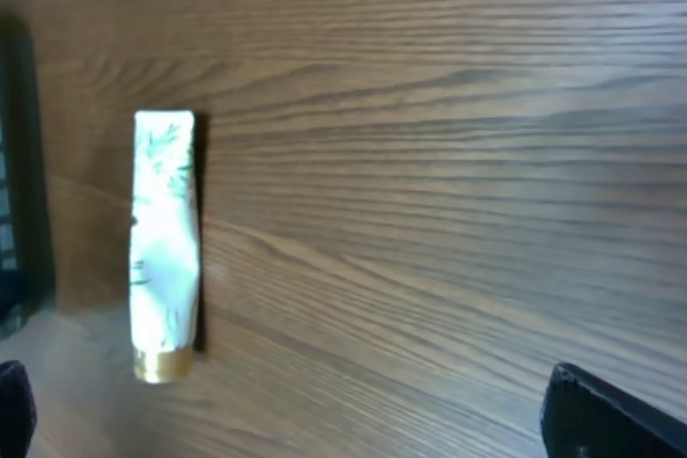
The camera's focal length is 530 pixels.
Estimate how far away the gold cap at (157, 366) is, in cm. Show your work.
Actual span ≈ 4.6 cm
Endpoints: (134, 366), (191, 366)
Apparent span = 191 − 134 = 57 px
Distance from the camera = focal length × actual span ÷ apparent span = 530 × 4.6 ÷ 57 = 42.8 cm
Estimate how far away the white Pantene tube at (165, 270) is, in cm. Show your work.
Actual span ≈ 21.1 cm
Endpoints: (165, 111), (165, 382)
Apparent span = 382 − 111 = 271 px
Distance from the camera = focal length × actual span ÷ apparent span = 530 × 21.1 ÷ 271 = 41.3 cm
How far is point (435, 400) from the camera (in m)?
0.318
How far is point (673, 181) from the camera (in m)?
0.228
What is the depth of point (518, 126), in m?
0.265
